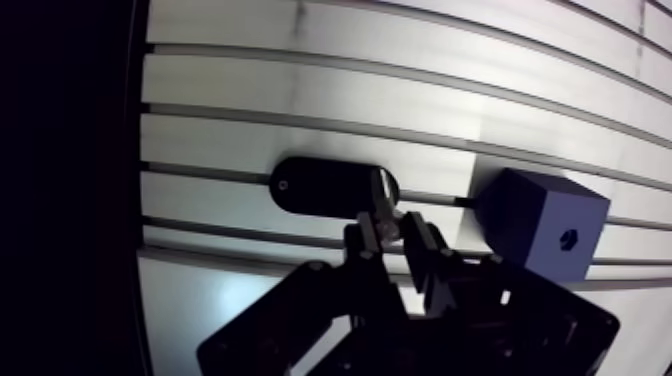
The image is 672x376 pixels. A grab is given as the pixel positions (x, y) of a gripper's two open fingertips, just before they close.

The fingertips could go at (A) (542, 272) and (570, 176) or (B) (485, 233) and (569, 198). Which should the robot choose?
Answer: A

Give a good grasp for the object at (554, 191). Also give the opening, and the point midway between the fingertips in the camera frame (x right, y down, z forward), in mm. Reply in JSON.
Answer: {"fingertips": [[526, 270], [555, 170]], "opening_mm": 90, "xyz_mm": [184, 25, 283]}

